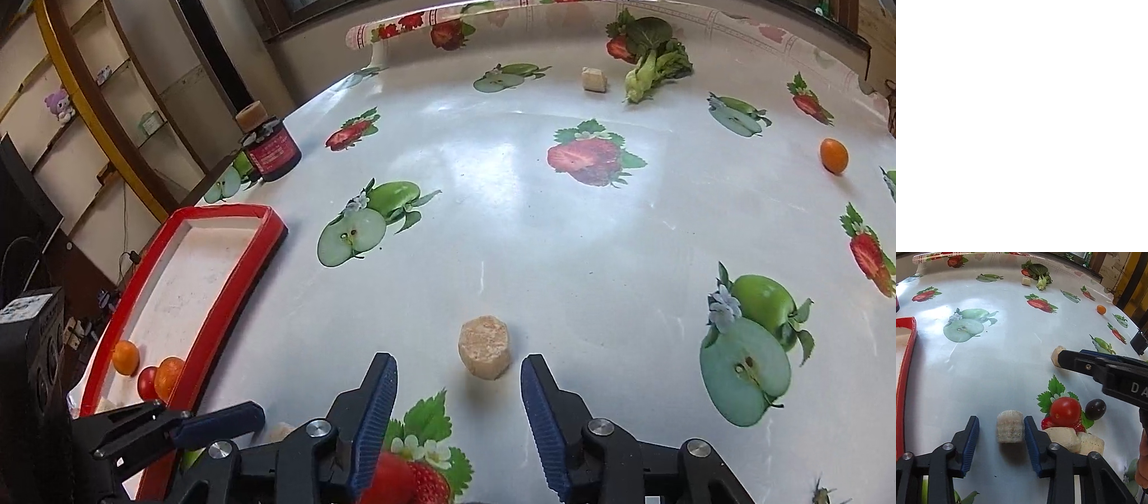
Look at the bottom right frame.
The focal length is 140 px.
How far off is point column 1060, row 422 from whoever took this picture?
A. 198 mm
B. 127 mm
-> B
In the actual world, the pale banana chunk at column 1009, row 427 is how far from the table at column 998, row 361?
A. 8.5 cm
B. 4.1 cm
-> A
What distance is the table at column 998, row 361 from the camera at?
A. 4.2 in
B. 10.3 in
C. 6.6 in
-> C
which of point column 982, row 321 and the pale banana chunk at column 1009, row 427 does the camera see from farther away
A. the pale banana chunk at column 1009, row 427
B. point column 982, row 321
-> B
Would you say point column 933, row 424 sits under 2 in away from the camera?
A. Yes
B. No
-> B
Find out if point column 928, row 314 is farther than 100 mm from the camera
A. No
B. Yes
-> B
